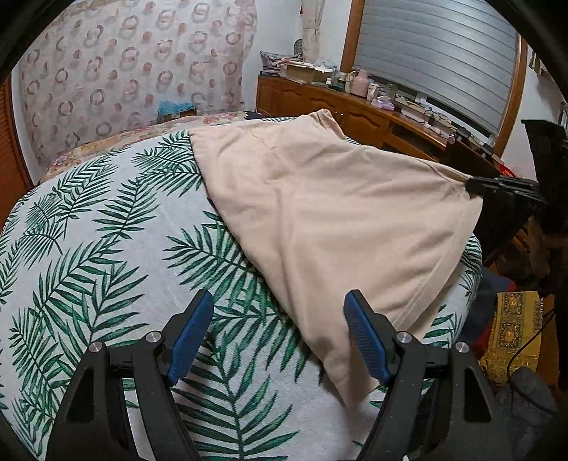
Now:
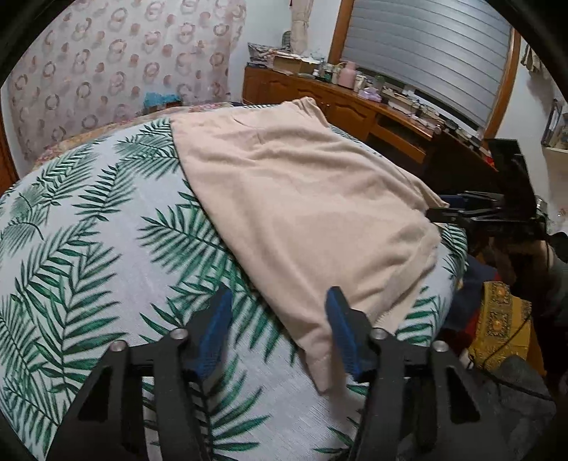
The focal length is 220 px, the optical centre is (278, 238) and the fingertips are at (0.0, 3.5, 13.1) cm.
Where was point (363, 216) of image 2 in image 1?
[384, 227]
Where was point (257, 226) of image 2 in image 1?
[280, 243]
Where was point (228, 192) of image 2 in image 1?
[251, 209]
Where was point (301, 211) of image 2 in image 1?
[323, 226]
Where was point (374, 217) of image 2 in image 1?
[396, 227]
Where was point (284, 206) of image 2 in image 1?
[306, 221]
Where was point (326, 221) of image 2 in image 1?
[346, 235]
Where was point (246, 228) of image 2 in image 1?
[270, 246]
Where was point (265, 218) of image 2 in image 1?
[288, 235]
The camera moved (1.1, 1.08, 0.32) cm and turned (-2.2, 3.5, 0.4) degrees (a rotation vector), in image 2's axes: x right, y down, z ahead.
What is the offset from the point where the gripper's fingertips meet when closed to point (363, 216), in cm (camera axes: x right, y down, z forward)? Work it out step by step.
Same point in image 1: (384, 227)
Lens distortion: small
Corrected for the turn = (384, 227) rotated by (2.2, -3.5, -0.4) degrees = (368, 218)
Disparity in x = 368 − 363 = 5 px, too small to triangulate
Depth ≈ 16.5 cm
Right of the camera ≈ 6.7 cm
Down from the camera ≈ -1.7 cm
From the fingertips = (right, down, depth) − fingertips = (6.7, -1.7, 16.5) − (0.0, 3.5, 13.1) = (6.7, -5.2, 3.4) cm
Between the fingers? no
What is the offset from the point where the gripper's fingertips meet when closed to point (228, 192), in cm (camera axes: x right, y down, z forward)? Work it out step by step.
Same point in image 1: (251, 209)
Lens distortion: small
Corrected for the turn = (251, 209) rotated by (2.2, -3.5, -0.4) degrees = (237, 200)
Disparity in x = 237 − 228 = 9 px, too small to triangulate
Depth ≈ 17.3 cm
Right of the camera ≈ -4.1 cm
Down from the camera ≈ -3.7 cm
From the fingertips = (right, down, depth) − fingertips = (-4.1, -3.7, 17.3) − (0.0, 3.5, 13.1) = (-4.1, -7.2, 4.2) cm
Between the fingers? no
